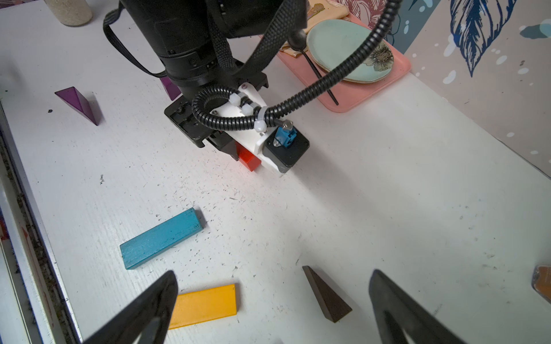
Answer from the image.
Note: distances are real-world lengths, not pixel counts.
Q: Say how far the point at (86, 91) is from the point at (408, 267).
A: 22.8 in
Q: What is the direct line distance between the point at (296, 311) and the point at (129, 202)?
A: 10.2 in
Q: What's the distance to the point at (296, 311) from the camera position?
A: 9.3 in
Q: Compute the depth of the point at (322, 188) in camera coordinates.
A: 12.2 in
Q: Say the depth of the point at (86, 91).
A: 13.2 in
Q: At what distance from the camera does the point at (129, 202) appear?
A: 10.5 in
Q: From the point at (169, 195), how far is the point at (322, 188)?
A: 9.1 in
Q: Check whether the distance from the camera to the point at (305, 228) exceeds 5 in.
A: Yes
